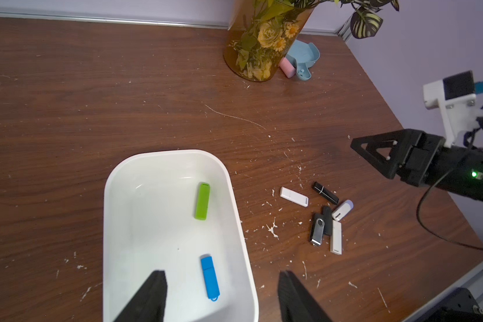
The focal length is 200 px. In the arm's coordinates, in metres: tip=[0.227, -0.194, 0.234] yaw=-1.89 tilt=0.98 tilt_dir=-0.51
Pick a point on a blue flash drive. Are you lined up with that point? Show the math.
Blue flash drive: at (209, 277)
Where the gripper would land if lowered vertically: (182, 269)
Offset right in the picture: about 0.038 m
Offset up in the picture: about -0.010 m
Picture right, in the arm's axes = (cos(yaw), sin(yaw)) = (cos(-1.89), sin(-1.89)) = (-0.314, -0.949)
Picture up, in the arm's axes = (-sin(yaw), cos(yaw)) = (0.949, -0.314)
Move = offset right * picture right + offset up * picture up = 0.038 * (-0.314, -0.949) + (-0.010) * (0.949, -0.314) = (-0.021, -0.033) m
Goal = tip + move = (0.227, -0.194) + (-0.021, -0.033) = (0.206, -0.227) m
Length of the move = sqrt((-0.021)^2 + (-0.033)^2) = 0.039 m
Lined up (within 0.02 m)? 0.039 >= 0.02, so no
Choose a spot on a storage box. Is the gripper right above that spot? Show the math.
Storage box: at (113, 216)
Where the gripper would land if lowered vertically: (182, 269)
Offset right in the picture: about -0.100 m
Offset up in the picture: about 0.060 m
Picture right, in the arm's axes = (cos(yaw), sin(yaw)) = (cos(-1.89), sin(-1.89)) = (-0.314, -0.949)
Picture up, in the arm's axes = (-sin(yaw), cos(yaw)) = (0.949, -0.314)
Move = offset right * picture right + offset up * picture up = -0.100 * (-0.314, -0.949) + 0.060 * (0.949, -0.314) = (0.088, 0.076) m
Goal = tip + move = (0.227, -0.194) + (0.088, 0.076) = (0.315, -0.118) m
Length of the move = sqrt(0.088^2 + 0.076^2) = 0.116 m
Lined up (within 0.02 m)? 0.116 >= 0.02, so no
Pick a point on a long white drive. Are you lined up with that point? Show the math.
Long white drive: at (336, 236)
Where the gripper would land if lowered vertically: (182, 269)
Offset right in the picture: about 0.280 m
Offset up in the picture: about 0.049 m
Picture right, in the arm's axes = (cos(yaw), sin(yaw)) = (cos(-1.89), sin(-1.89)) = (-0.314, -0.949)
Picture up, in the arm's axes = (-sin(yaw), cos(yaw)) = (0.949, -0.314)
Move = offset right * picture right + offset up * picture up = 0.280 * (-0.314, -0.949) + 0.049 * (0.949, -0.314) = (-0.041, -0.281) m
Goal = tip + move = (0.227, -0.194) + (-0.041, -0.281) = (0.186, -0.475) m
Length of the move = sqrt((-0.041)^2 + (-0.281)^2) = 0.284 m
Lined up (within 0.02 m)? 0.284 >= 0.02, so no
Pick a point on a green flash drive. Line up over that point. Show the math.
Green flash drive: at (202, 200)
Where the gripper would land if lowered vertically: (182, 269)
Offset right in the picture: about 0.023 m
Offset up in the picture: about 0.095 m
Picture right, in the arm's axes = (cos(yaw), sin(yaw)) = (cos(-1.89), sin(-1.89)) = (-0.314, -0.949)
Picture up, in the arm's axes = (-sin(yaw), cos(yaw)) = (0.949, -0.314)
Move = offset right * picture right + offset up * picture up = 0.023 * (-0.314, -0.949) + 0.095 * (0.949, -0.314) = (0.083, -0.052) m
Goal = tip + move = (0.227, -0.194) + (0.083, -0.052) = (0.310, -0.246) m
Length of the move = sqrt(0.083^2 + (-0.052)^2) = 0.098 m
Lined up already (within 0.02 m)? 0.098 >= 0.02, so no
